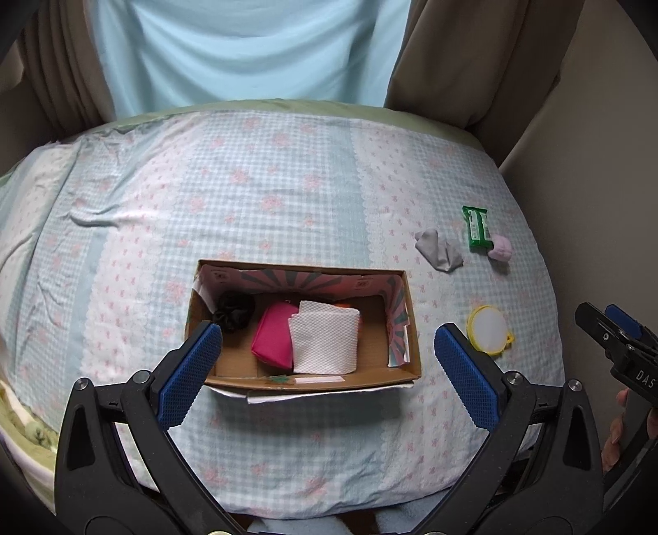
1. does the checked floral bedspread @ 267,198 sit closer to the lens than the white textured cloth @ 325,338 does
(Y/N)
N
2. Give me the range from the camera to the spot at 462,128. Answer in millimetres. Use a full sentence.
The spot at 462,128 is at a depth of 780mm.
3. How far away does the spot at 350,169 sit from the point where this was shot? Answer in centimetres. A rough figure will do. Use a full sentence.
The spot at 350,169 has a depth from the camera of 58cm.
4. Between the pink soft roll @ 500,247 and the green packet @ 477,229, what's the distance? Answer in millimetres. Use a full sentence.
The pink soft roll @ 500,247 and the green packet @ 477,229 sit about 70mm from each other.
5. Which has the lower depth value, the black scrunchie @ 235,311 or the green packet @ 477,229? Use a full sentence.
Looking at the black scrunchie @ 235,311 and the green packet @ 477,229, the camera sits closer to the black scrunchie.
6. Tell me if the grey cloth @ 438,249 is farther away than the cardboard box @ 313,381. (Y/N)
Y
